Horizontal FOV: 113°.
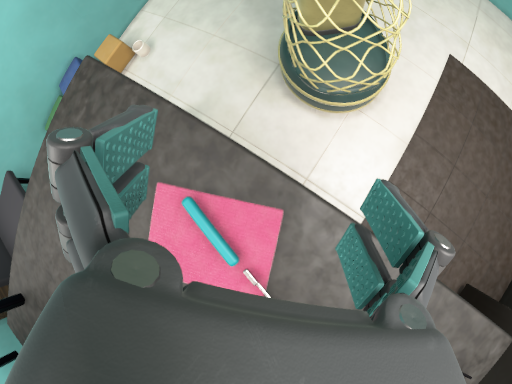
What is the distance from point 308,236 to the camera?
52.7 cm

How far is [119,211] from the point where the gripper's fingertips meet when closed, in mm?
86

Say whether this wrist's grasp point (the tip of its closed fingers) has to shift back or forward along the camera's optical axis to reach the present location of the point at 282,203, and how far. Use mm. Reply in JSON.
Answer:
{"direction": "forward", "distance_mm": 407}

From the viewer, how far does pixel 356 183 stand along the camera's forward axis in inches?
47.65

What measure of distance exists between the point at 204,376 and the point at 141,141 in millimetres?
99

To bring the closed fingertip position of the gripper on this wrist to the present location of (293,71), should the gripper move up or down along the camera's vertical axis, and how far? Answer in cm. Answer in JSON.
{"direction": "up", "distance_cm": 53.5}

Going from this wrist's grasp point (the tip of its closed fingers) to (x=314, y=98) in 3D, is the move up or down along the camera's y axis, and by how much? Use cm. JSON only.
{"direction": "up", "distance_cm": 41.8}

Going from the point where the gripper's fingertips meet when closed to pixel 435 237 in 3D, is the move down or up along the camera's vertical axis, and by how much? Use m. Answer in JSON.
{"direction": "down", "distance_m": 0.020}

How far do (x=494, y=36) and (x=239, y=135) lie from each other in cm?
192.7

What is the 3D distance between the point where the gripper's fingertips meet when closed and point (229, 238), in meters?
0.432

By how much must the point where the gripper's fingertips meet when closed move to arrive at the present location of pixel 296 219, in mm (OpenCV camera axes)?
(83, 59, 402)

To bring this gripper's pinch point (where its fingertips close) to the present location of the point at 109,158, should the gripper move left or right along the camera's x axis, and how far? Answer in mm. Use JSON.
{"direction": "left", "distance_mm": 50}

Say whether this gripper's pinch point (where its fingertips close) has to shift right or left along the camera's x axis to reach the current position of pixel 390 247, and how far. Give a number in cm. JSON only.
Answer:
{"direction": "right", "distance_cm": 5.6}

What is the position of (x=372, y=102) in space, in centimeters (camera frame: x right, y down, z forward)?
(60.1, -46.1, 119.0)

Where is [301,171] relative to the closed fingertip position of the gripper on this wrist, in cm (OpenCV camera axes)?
(22.2, -9.8, 112.8)

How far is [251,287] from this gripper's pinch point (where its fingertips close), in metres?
0.459

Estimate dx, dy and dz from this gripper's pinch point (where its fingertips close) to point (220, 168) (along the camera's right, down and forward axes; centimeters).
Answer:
(-7.8, -4.9, 42.9)

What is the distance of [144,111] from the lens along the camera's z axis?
0.327 feet

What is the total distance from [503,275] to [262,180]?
1691mm

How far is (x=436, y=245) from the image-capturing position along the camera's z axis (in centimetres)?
7.9
